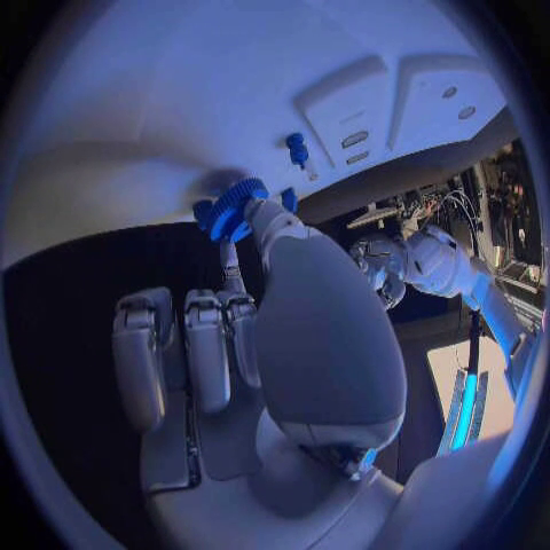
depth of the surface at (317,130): 8 cm
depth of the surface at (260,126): 8 cm
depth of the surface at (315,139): 10 cm
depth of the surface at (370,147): 11 cm
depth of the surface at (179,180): 10 cm
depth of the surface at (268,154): 11 cm
